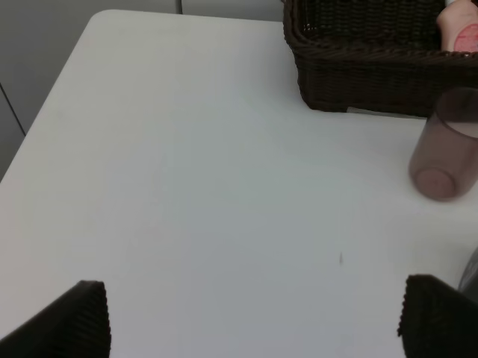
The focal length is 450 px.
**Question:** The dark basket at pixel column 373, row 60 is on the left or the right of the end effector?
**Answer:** Right for the dark basket at pixel column 373, row 60.

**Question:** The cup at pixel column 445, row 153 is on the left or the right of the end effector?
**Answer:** Right for the cup at pixel column 445, row 153.

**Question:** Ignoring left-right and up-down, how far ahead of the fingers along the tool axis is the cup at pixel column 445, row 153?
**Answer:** Something like 28.3 cm.

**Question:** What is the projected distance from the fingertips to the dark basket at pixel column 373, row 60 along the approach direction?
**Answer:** 35.7 cm.

